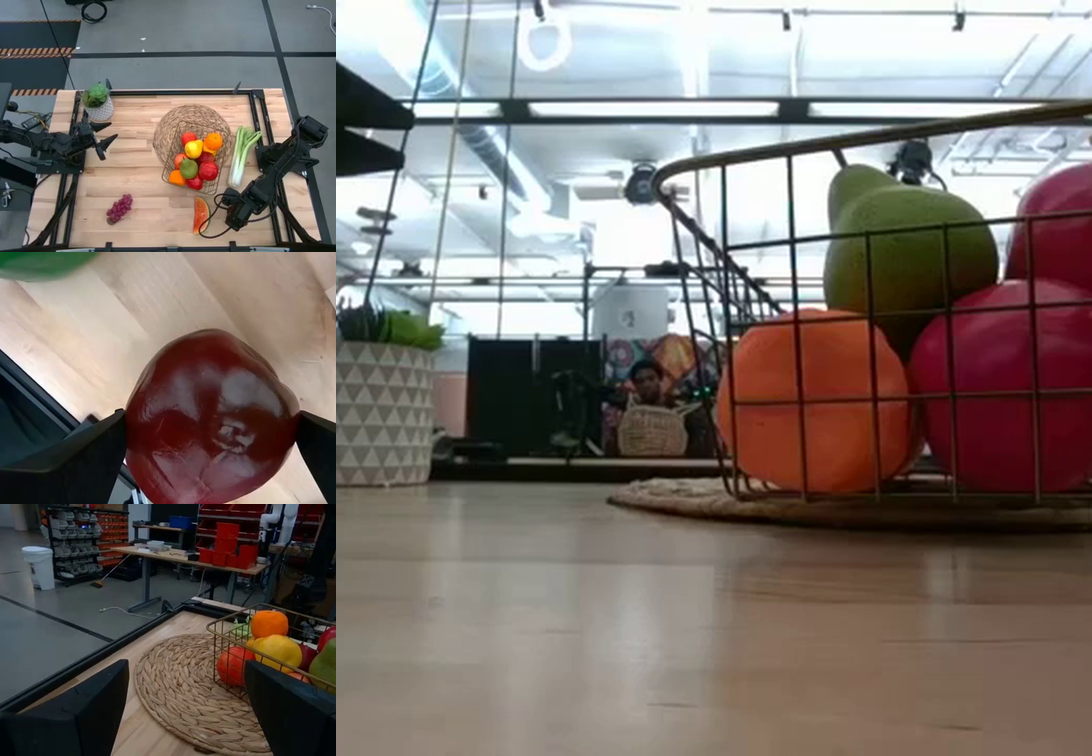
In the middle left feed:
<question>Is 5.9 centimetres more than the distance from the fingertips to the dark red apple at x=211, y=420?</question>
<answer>Yep</answer>
